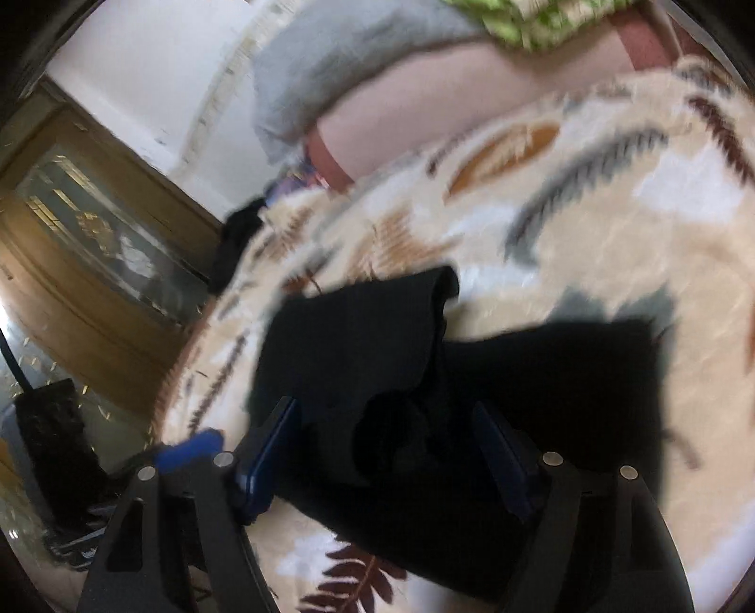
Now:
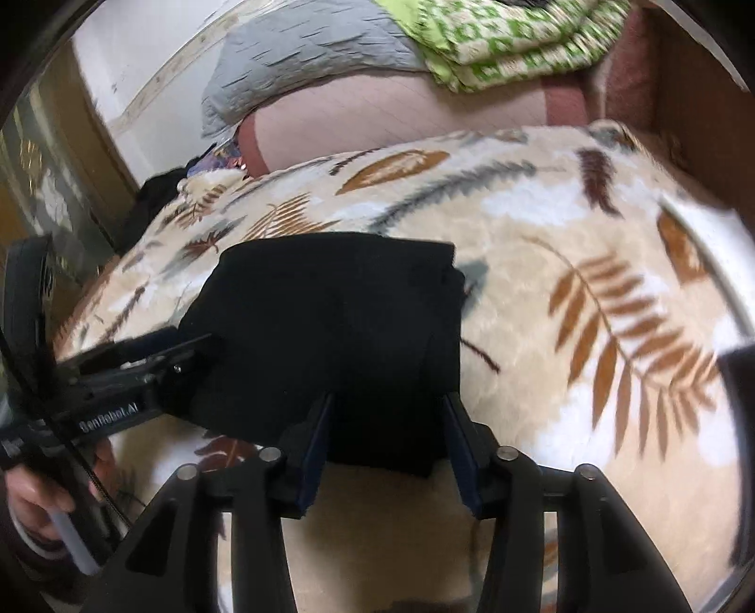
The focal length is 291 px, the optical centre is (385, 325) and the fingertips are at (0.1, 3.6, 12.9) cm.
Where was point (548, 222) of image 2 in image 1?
[718, 219]
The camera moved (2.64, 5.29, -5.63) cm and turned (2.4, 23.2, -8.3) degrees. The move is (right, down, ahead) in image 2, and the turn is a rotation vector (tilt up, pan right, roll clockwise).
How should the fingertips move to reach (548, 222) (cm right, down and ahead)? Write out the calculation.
Same point in image 1: (718, 219)
Lens distortion: significant, but it mostly cancels in the depth
Corrected for the turn = (718, 219) rotated by (-2.4, -23.2, 8.3) degrees = (530, 288)
Shift in y = 288 - 222 = 66 px
Pixels from centre = 288 - 325 = -37 px
Depth = (focal length * move down - pixels from centre * move ahead) / shift = (291 * 5.29 - (-37) * (-5.63)) / 66 = (1539.39 - 208.31) / 66 = 1331.08 / 66 = 20.2 cm
Right of the camera ≈ 13.5 cm
Down from the camera ≈ -8.5 cm
Offset = (right, down, depth) - fingertips = (13.5, -8.5, 20.2) - (0.1, 3.6, 12.9) = (13.4, -12.1, 7.3) cm
Would the fingertips close on that exact spot? no
